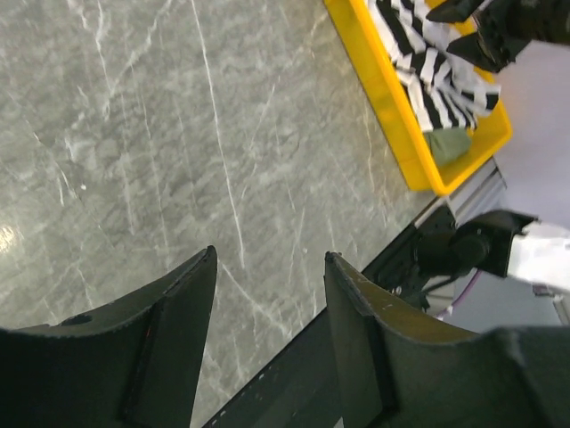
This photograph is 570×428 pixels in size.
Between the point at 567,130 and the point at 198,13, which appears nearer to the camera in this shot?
the point at 198,13

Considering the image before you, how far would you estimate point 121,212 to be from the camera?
326mm

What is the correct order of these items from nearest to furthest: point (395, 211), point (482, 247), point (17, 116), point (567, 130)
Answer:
point (17, 116) < point (482, 247) < point (395, 211) < point (567, 130)

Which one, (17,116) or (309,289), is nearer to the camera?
(17,116)

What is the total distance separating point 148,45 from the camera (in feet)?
1.167

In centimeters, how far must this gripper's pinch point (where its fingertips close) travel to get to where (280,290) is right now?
26.3

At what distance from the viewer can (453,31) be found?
0.552 m

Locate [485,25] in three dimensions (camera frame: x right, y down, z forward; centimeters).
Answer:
(21.4, -20.2, 36.6)

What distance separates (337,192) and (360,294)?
374 millimetres

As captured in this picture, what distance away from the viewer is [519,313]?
66.2cm

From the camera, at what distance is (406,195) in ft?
1.744

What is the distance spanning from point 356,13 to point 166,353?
0.476m

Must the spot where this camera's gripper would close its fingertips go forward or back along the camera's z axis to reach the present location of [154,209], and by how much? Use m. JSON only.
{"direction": "forward", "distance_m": 0.192}

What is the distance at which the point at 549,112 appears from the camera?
0.562m

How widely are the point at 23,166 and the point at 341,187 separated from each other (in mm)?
345

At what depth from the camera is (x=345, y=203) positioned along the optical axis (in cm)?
46.7

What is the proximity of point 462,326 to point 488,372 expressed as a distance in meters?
0.619

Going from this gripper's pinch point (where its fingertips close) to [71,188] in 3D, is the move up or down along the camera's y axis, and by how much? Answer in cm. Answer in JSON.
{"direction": "up", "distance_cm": 4.2}

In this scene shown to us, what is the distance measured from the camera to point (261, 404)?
0.373m

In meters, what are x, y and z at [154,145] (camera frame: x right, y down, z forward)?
(-0.130, -0.071, 0.348)

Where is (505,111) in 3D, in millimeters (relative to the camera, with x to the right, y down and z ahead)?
(379, -180, 589)

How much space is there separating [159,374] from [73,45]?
0.349 m

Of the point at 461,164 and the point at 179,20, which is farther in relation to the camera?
the point at 461,164

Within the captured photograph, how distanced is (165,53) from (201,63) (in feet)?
0.129

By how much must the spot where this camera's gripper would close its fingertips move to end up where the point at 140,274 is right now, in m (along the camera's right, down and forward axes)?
(-0.130, 0.037, 0.179)

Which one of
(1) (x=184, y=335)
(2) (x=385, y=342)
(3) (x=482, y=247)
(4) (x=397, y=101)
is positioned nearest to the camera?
(2) (x=385, y=342)

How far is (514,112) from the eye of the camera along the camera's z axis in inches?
23.53
